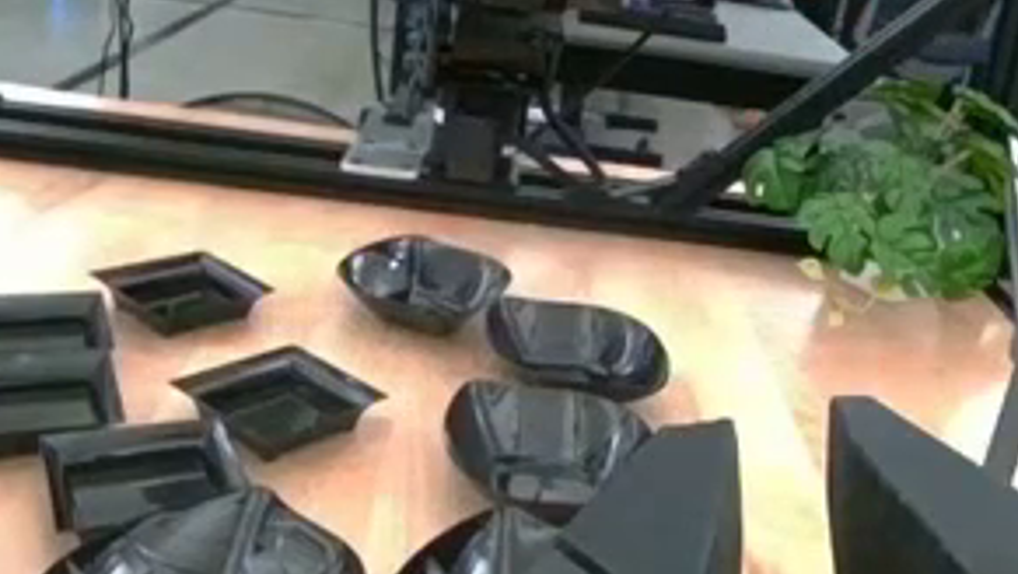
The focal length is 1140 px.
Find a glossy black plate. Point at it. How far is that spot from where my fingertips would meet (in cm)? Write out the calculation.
Where the fingertips would meet: at (768, 437), depth ≈ 11.0 cm
Glossy black plate: at (425, 281), depth ≈ 58.8 cm
Ahead = object depth - fingertip depth = 58.8 - 11.0 = 47.8 cm
Right of the fingertips ≈ -13.3 cm
Down from the fingertips ≈ 0.3 cm
Distance = √(ahead² + right² + down²) = √(47.8² + (-13.3)² + 0.3²) = 49.6 cm
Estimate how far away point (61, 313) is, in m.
0.505
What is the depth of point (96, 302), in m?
0.515
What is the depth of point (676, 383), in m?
0.563
